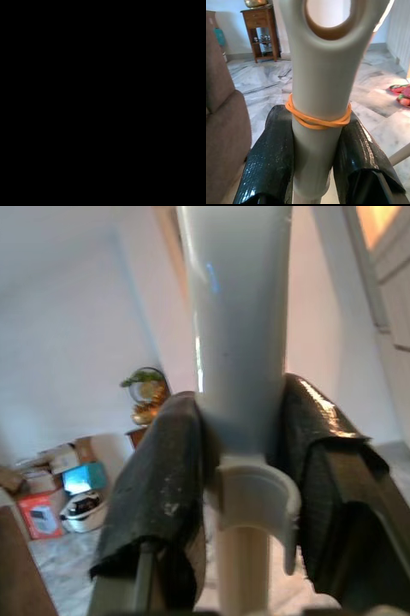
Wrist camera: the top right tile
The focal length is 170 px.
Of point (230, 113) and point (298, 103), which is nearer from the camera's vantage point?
point (298, 103)

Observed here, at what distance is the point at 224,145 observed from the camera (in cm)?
75.2

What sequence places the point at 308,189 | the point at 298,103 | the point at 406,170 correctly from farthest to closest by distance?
the point at 406,170 > the point at 308,189 > the point at 298,103

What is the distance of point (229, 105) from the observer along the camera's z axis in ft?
2.573

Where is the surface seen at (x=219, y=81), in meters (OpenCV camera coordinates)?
(-0.396, -0.092, 0.753)

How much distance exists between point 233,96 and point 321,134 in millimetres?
837

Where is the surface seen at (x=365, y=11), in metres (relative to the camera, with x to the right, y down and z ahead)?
(0.022, -0.035, 0.068)

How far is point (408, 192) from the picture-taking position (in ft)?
2.767

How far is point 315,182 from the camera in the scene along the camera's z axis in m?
0.086

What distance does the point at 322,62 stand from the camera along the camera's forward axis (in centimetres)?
7.5

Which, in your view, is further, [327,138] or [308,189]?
[308,189]

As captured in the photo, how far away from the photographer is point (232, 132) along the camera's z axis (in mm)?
793

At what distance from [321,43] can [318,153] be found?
0.146 ft

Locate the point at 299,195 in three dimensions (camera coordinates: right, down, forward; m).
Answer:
(-0.005, 0.052, 0.096)

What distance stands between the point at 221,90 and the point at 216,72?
0.086m

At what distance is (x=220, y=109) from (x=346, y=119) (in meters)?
0.792

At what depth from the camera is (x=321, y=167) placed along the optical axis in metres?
0.077

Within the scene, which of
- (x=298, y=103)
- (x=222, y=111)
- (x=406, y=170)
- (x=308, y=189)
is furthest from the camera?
(x=406, y=170)

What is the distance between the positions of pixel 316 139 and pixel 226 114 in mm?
791

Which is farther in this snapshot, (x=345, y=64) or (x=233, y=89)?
(x=233, y=89)

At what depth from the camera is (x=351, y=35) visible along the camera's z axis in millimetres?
74

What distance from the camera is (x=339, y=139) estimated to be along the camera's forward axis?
0.244 ft
